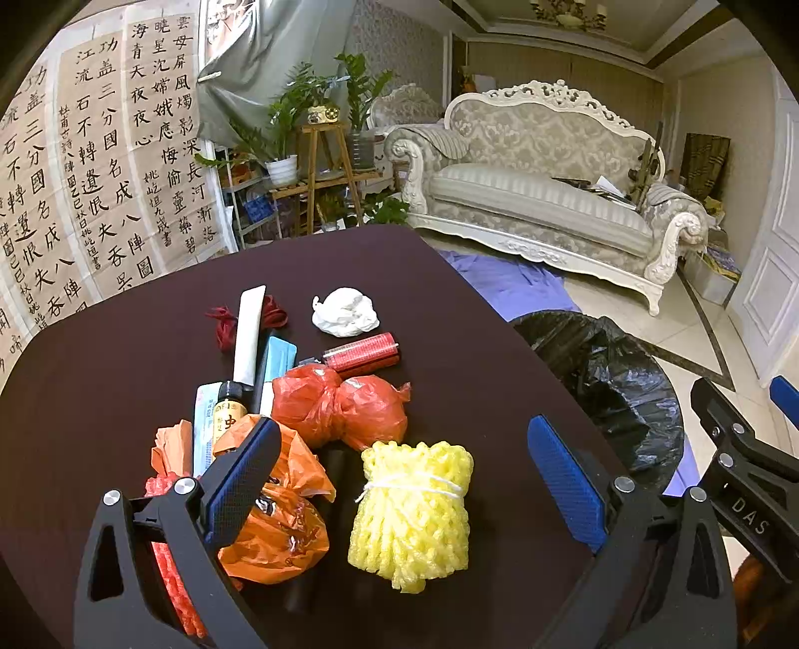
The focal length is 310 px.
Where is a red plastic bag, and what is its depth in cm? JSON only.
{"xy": [370, 409], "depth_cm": 15.5}
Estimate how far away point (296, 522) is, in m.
0.10
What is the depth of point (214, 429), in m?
0.15
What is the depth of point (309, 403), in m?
0.15
